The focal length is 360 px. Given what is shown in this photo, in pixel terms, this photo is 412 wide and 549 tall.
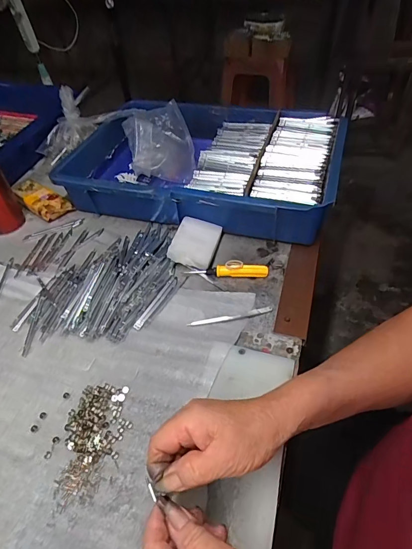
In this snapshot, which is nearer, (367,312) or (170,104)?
(170,104)

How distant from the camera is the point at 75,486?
332 millimetres

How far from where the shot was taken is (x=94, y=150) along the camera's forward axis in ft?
2.16

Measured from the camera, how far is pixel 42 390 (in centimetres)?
39.7

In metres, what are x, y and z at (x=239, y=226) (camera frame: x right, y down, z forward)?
(0.047, -0.069, 0.518)

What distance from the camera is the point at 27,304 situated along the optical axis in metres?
0.48

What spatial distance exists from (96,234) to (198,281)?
19.5cm

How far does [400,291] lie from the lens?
1195 millimetres

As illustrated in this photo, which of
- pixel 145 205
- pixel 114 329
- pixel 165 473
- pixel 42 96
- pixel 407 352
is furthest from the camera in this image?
pixel 42 96

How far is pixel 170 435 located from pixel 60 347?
22.4 centimetres

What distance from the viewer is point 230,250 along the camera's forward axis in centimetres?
52.5

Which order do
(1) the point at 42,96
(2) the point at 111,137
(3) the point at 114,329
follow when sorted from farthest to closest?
(1) the point at 42,96, (2) the point at 111,137, (3) the point at 114,329

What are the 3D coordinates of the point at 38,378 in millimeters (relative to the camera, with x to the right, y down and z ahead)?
(-188, 117, 407)

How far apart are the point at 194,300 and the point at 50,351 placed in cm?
18.4

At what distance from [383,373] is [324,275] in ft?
3.19

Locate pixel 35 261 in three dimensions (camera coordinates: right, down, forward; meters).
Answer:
(-0.252, -0.020, 0.536)

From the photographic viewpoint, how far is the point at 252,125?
651 mm

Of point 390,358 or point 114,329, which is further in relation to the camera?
point 114,329

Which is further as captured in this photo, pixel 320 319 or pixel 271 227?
pixel 320 319

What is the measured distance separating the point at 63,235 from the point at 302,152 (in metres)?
0.39

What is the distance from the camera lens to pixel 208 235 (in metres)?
0.52

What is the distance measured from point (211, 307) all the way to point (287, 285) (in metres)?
0.10

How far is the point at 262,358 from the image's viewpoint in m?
0.40
